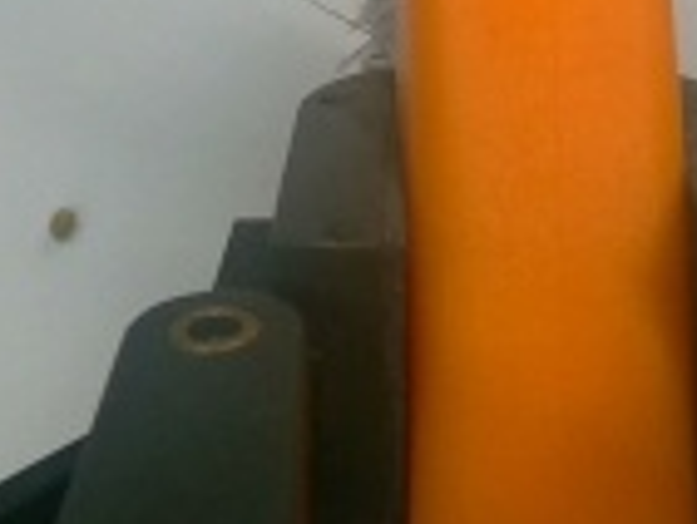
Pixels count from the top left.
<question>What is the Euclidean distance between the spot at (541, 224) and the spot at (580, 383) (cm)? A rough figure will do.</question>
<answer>1 cm</answer>
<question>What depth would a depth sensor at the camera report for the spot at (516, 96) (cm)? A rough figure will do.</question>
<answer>7 cm</answer>
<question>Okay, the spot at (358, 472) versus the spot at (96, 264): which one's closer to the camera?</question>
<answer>The spot at (358, 472)</answer>
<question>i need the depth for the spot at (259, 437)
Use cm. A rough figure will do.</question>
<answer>6 cm</answer>
